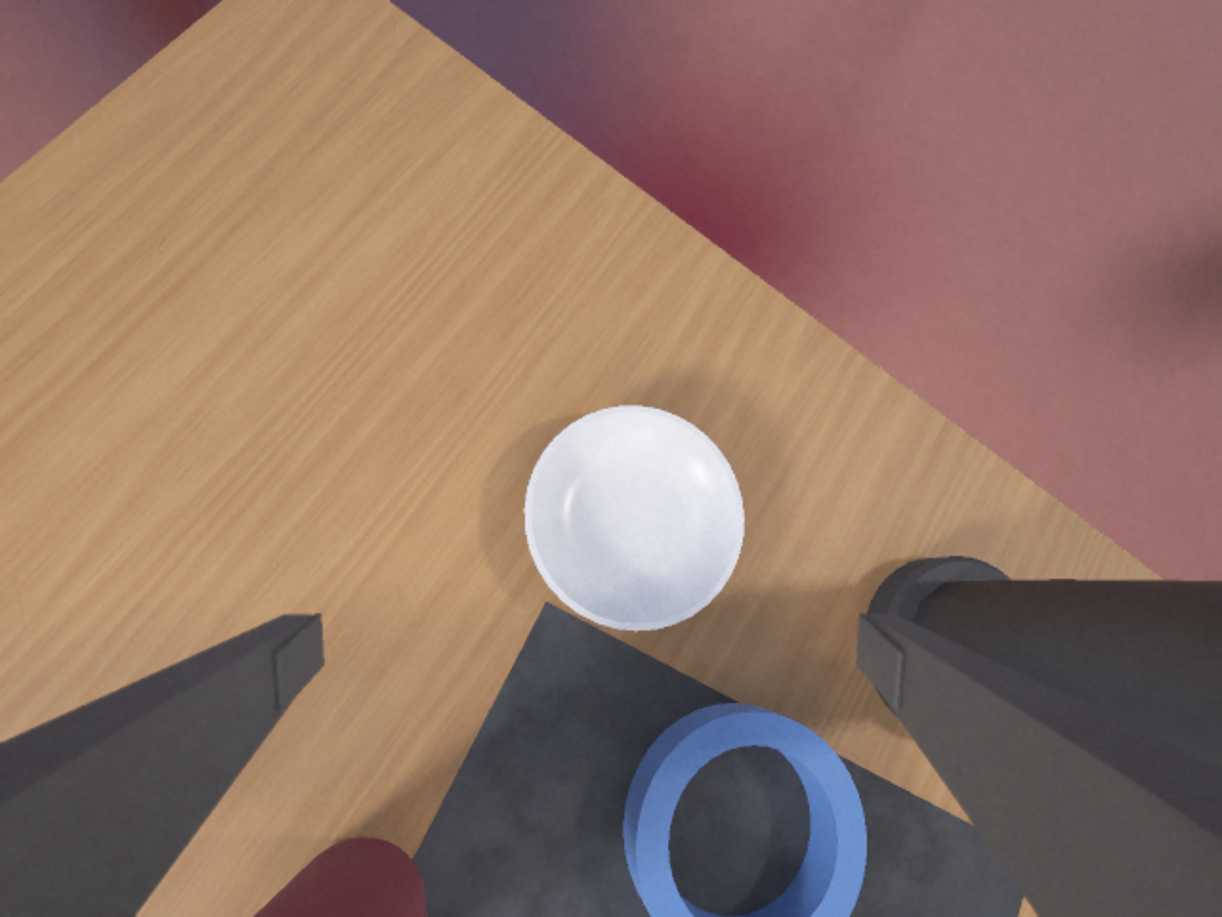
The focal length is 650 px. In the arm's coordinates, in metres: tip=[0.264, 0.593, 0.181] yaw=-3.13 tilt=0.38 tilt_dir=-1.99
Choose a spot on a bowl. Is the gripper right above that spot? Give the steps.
Bowl: at (634, 518)
Going straight down, the gripper lands at: (527, 613)
Offset right in the picture ≈ 0.051 m
Offset up in the picture ≈ 0.044 m
Picture right, in the arm's axes = (cos(yaw), sin(yaw)) = (cos(-3.13), sin(-3.13)) = (-1.000, -0.012)
Picture up, in the arm's axes = (-sin(yaw), cos(yaw)) = (0.012, -1.000)
Move = offset right · picture right + offset up · picture up = 0.051 · (-1.000, -0.012) + 0.044 · (0.012, -1.000) = (-0.050, -0.045) m
Target = tip + move = (0.264, 0.593) + (-0.050, -0.045) = (0.214, 0.548) m
Length of the move = √((-0.050)² + (-0.045)²) = 0.067 m
Lined up (within 0.02 m)? 0.067 ≥ 0.02, so no
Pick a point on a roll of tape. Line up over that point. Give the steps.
Roll of tape: at (823, 788)
Going straight down, the gripper lands at: (527, 613)
Offset right in the picture ≈ 0.130 m
Offset up in the picture ≈ -0.075 m
Picture right, in the arm's axes = (cos(yaw), sin(yaw)) = (cos(-3.13), sin(-3.13)) = (-1.000, -0.012)
Picture up, in the arm's axes = (-sin(yaw), cos(yaw)) = (0.012, -1.000)
Move = offset right · picture right + offset up · picture up = 0.130 · (-1.000, -0.012) + (-0.075) · (0.012, -1.000) = (-0.131, 0.073) m
Target = tip + move = (0.264, 0.593) + (-0.131, 0.073) = (0.133, 0.666) m
Length of the move = √((-0.131)² + 0.073²) = 0.150 m
Already lined up (within 0.02 m)? 0.150 ≥ 0.02, so no
